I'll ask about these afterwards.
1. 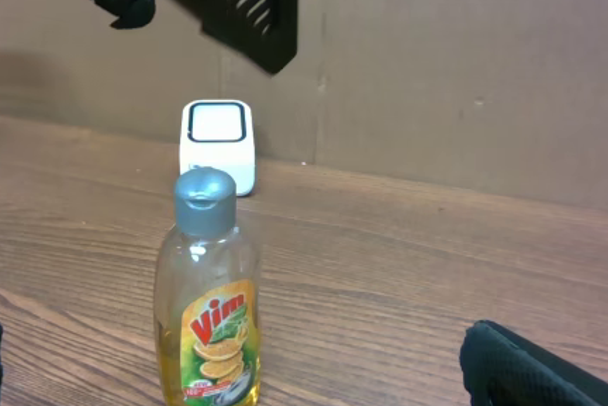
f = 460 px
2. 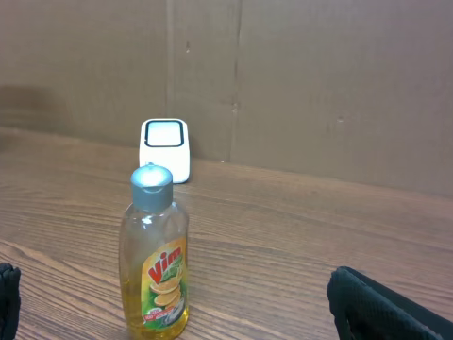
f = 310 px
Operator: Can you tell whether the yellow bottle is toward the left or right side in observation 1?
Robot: Left
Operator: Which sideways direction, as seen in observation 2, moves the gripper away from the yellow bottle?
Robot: Right
